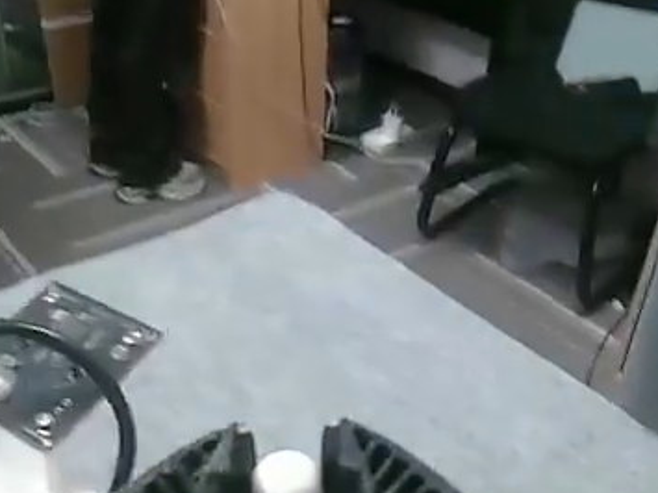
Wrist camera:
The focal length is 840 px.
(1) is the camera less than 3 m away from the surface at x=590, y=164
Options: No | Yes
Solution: Yes
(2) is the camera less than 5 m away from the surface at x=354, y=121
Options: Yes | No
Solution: Yes
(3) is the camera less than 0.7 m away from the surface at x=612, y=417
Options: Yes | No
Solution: Yes
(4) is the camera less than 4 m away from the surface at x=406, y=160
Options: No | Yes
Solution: Yes
